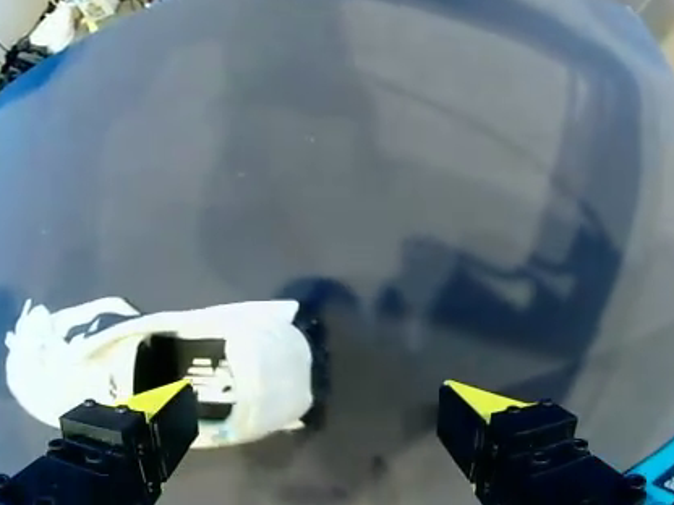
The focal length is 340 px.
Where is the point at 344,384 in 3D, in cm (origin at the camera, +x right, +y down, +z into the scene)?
(0.6, 9.4, 23.2)

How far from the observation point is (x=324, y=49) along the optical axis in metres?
0.290

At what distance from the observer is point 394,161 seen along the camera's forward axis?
26.4cm

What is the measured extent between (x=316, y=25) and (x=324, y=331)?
0.974 ft

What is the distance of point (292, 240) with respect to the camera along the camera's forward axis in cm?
25.3

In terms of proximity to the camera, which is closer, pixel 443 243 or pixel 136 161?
pixel 443 243

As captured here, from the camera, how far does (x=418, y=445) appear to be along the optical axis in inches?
8.70

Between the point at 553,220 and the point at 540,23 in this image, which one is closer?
the point at 553,220

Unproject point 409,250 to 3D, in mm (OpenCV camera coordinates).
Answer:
(53, -2, 250)

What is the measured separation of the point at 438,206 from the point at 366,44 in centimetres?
17.7

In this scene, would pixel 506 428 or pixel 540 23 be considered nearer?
pixel 506 428

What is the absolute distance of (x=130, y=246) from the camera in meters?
0.257

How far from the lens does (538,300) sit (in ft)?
0.785

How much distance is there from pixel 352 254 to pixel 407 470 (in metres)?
0.171

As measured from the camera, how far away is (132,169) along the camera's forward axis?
0.271 meters

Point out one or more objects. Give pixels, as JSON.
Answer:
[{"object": "shoe", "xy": [256, 364]}]

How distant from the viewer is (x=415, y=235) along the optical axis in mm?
252

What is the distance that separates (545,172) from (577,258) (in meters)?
0.081
